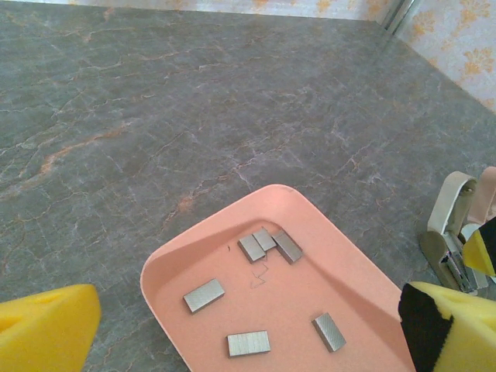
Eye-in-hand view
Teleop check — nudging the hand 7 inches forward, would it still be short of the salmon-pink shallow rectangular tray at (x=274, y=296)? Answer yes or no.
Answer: no
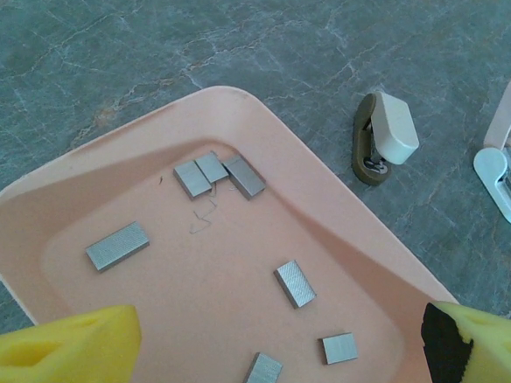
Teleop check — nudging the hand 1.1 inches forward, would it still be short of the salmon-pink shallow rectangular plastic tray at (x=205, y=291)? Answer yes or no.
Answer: yes
